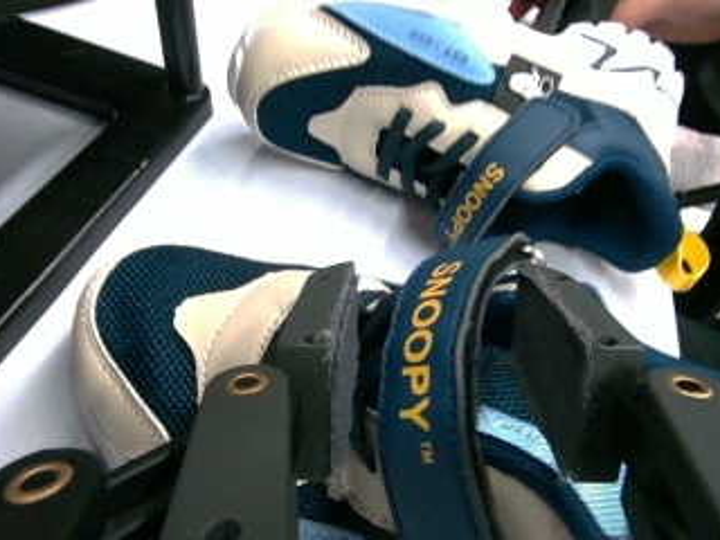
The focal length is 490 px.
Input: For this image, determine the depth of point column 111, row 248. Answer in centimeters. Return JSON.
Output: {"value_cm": 21.0}
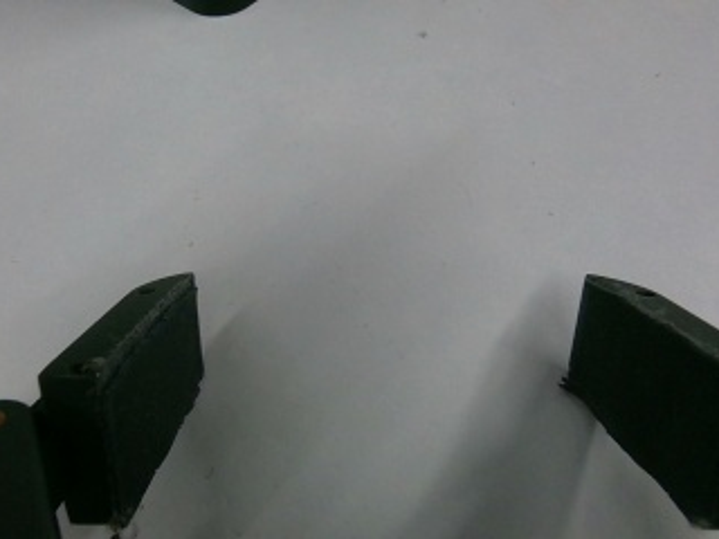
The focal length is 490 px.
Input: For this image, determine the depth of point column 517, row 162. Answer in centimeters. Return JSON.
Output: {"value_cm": 13.9}
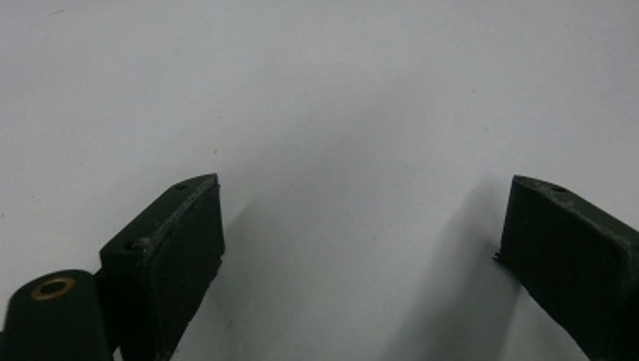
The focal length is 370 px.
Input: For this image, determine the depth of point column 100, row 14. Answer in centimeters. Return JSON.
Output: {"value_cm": 15.5}
